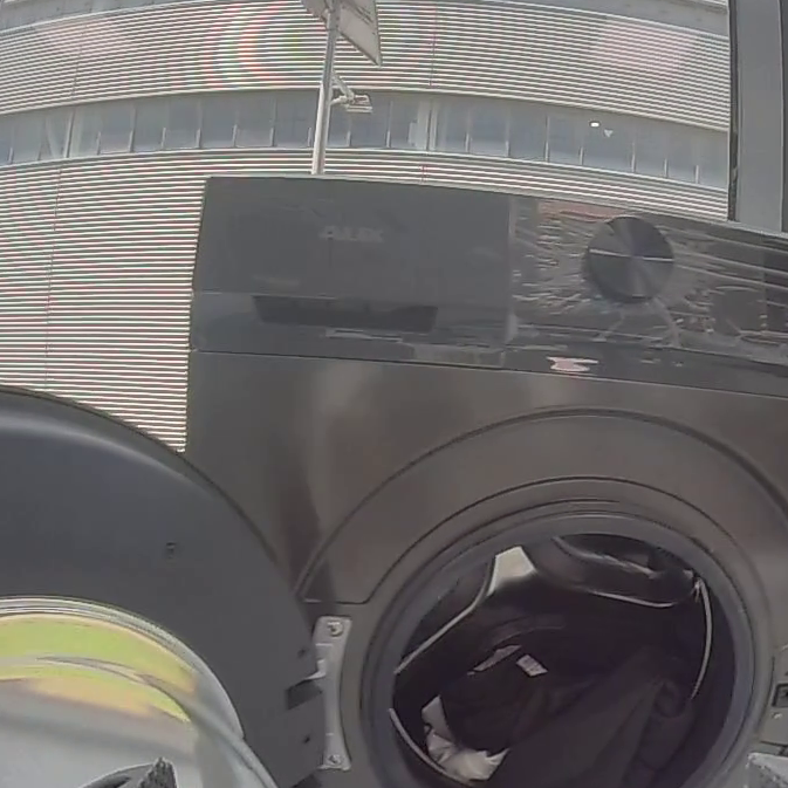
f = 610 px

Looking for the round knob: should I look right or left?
Right
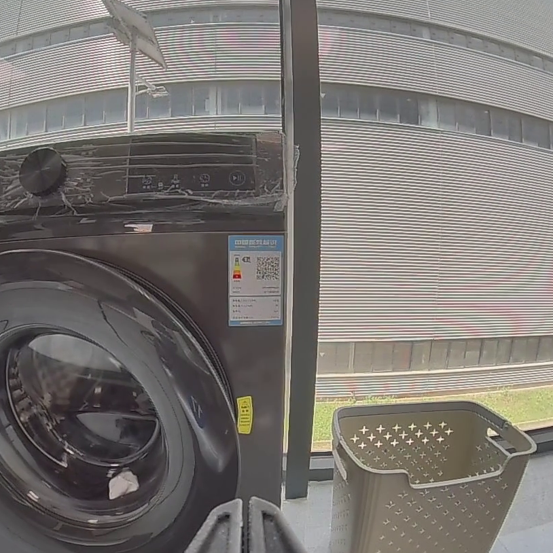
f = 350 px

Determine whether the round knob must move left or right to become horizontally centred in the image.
Right
